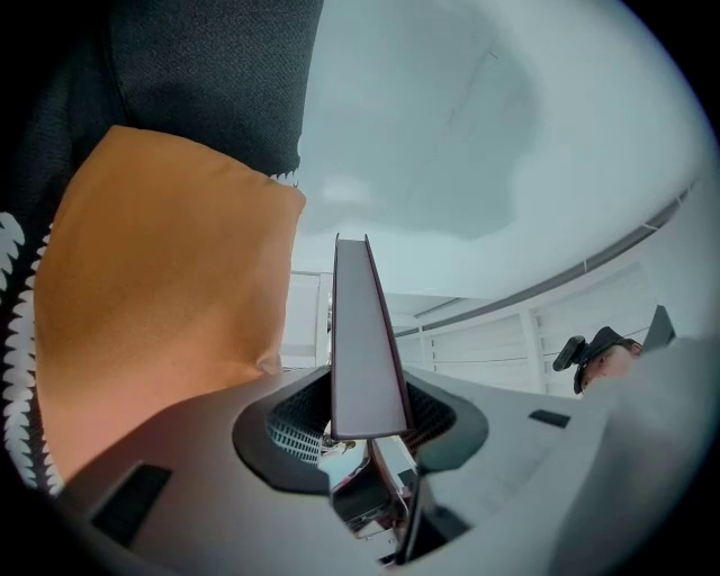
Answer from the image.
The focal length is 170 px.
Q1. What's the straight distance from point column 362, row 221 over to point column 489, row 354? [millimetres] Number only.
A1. 2477

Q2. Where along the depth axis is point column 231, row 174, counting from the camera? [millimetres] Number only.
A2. 141

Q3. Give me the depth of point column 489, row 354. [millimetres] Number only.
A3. 1878

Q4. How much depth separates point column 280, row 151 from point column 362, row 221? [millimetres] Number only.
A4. 318

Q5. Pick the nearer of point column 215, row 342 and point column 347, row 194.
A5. point column 215, row 342

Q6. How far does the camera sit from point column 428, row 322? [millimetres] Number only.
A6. 2934

